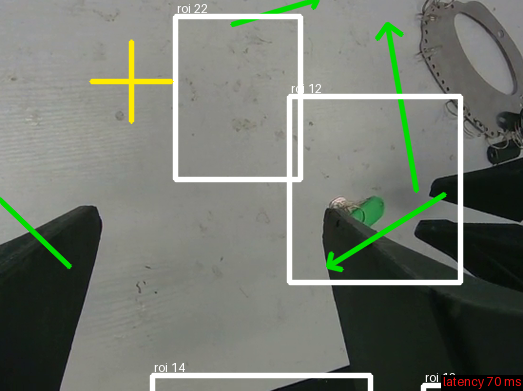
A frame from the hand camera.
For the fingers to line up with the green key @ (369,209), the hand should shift 14 centimeters right.
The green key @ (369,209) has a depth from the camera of 38 centimeters.
